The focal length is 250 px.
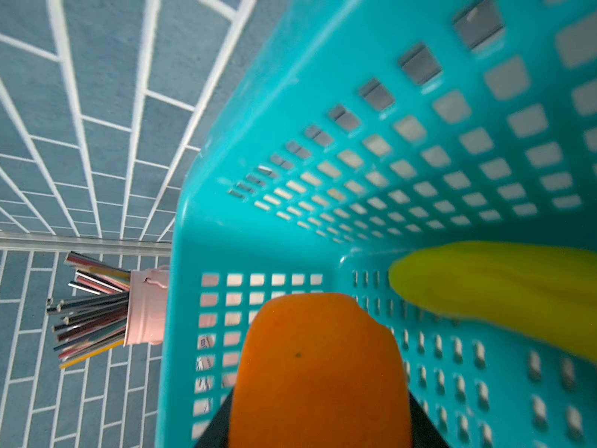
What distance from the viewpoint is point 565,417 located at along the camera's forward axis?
0.08 meters

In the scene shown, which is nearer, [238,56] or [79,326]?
[238,56]

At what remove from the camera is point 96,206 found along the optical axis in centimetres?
45.5

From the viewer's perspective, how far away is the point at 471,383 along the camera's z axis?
0.10 m

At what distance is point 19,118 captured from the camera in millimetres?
236

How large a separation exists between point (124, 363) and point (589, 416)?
84.1cm

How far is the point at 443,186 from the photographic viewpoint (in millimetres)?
85

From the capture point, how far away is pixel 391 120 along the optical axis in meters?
0.07

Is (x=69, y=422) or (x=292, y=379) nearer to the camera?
(x=292, y=379)

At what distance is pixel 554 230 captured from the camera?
8.3cm

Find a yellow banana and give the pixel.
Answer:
(531, 283)

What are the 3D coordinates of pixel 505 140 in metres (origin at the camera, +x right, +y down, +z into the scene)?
(0.055, -0.021, 0.065)

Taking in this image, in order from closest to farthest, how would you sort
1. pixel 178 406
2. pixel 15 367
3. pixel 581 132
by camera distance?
pixel 581 132 < pixel 178 406 < pixel 15 367

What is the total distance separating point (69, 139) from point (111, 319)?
0.19 meters

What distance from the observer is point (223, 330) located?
14.4 centimetres

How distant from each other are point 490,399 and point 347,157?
0.11 m

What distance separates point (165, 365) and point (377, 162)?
0.14 metres

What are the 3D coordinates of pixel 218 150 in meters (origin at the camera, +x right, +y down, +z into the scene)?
(-0.031, -0.026, 0.102)

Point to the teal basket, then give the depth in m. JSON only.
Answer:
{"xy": [260, 116], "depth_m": 0.081}
